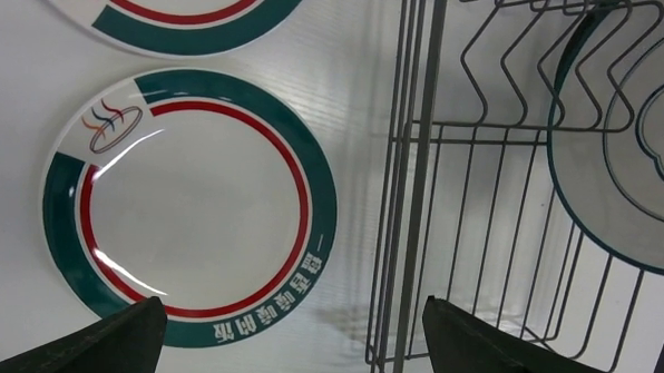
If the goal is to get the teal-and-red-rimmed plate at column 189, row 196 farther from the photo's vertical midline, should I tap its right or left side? right
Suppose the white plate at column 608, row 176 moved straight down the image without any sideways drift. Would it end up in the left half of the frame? no
